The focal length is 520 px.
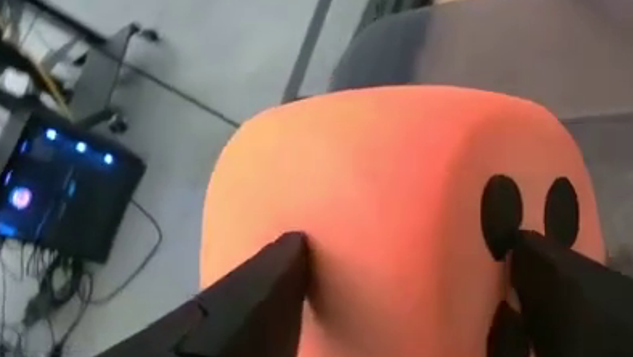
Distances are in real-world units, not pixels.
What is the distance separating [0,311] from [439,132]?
301.5cm

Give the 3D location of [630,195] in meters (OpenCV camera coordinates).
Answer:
(0.119, 0.006, 0.187)

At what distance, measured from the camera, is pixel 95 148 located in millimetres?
2177

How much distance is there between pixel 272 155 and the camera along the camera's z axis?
109 millimetres

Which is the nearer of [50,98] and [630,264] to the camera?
[630,264]

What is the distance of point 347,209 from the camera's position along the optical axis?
9.4 centimetres

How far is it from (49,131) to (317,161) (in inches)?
88.34

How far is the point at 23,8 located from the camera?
2.629 m

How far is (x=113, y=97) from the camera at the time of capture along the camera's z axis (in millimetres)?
2690

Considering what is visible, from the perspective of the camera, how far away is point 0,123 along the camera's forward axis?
85.14 inches

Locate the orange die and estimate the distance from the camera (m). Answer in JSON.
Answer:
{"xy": [384, 250], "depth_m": 0.090}

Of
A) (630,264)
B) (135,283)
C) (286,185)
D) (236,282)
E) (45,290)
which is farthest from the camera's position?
(45,290)

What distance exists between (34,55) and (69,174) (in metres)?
1.044

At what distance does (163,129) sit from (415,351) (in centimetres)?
232.1

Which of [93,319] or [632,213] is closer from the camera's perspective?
[632,213]

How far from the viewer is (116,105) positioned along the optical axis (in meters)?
2.681

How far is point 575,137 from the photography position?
0.209 m

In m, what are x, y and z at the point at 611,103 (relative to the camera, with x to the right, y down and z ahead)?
(0.120, -0.030, 0.201)
